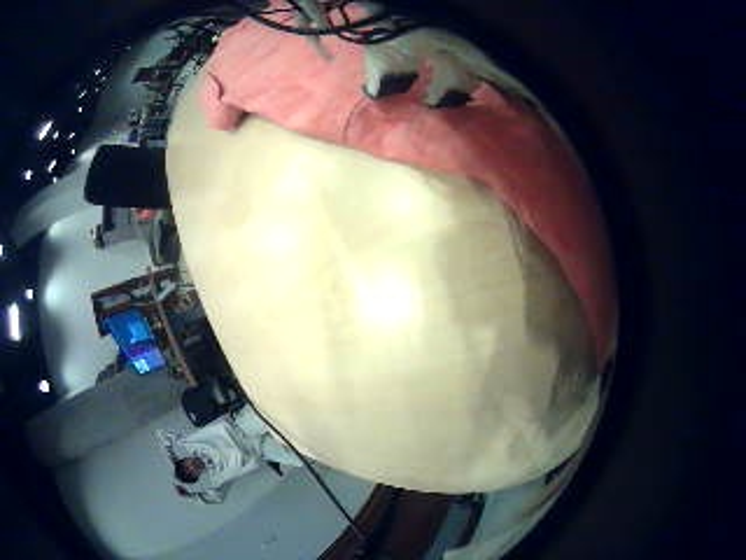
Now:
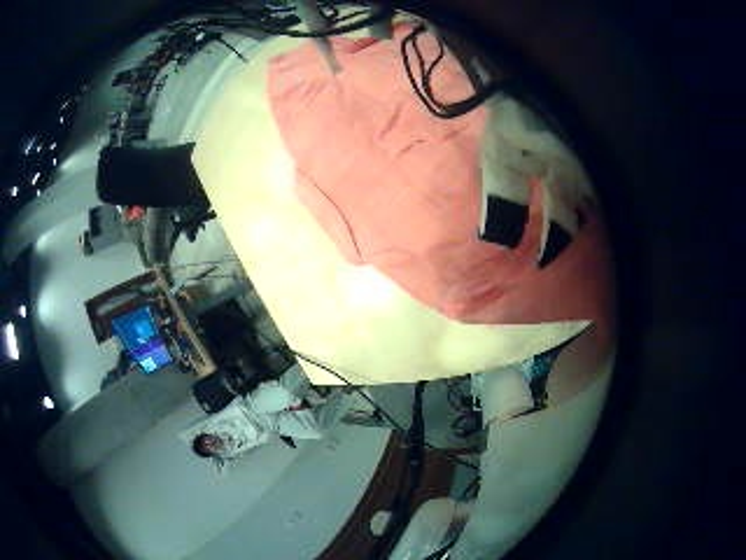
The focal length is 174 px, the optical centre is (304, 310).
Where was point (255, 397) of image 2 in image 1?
[241, 417]
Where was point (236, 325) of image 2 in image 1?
hidden
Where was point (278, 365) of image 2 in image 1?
hidden
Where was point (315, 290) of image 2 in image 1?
[254, 339]
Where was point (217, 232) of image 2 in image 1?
hidden
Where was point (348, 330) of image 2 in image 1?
[300, 408]
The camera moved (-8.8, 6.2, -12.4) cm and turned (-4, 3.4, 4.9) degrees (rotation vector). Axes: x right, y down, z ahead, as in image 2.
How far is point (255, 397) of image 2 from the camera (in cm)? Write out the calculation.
Same point in image 1: (241, 417)
Lens distortion: too large to triangulate
Depth ≈ 119.2 cm
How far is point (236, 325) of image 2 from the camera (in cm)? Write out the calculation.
Same point in image 1: hidden, so can't triangulate
Depth ≈ 200.9 cm
